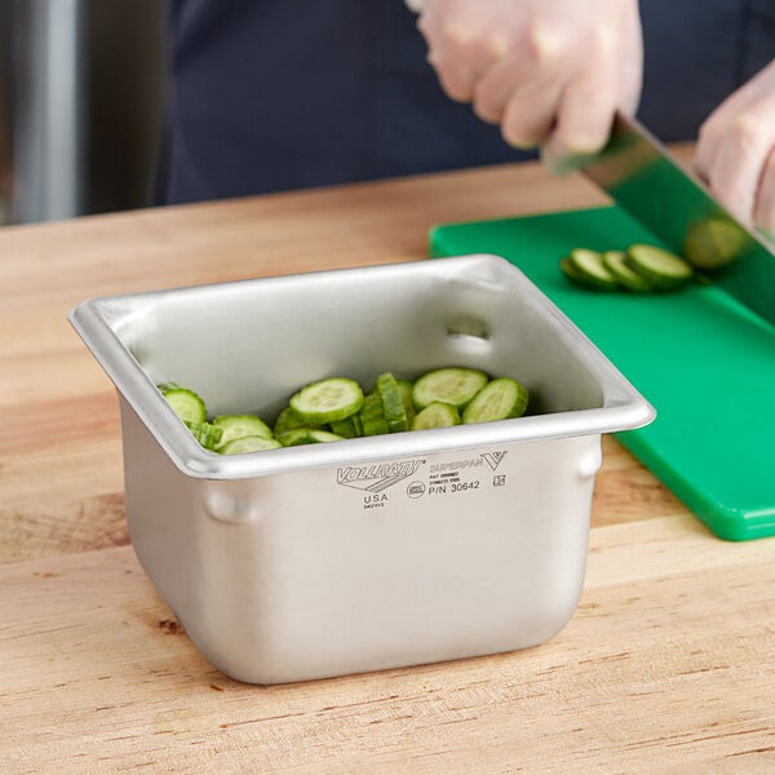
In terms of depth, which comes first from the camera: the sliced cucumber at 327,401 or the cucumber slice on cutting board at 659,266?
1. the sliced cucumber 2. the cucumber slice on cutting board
1

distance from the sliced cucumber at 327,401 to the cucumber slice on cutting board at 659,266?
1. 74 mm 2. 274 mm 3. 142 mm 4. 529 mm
2

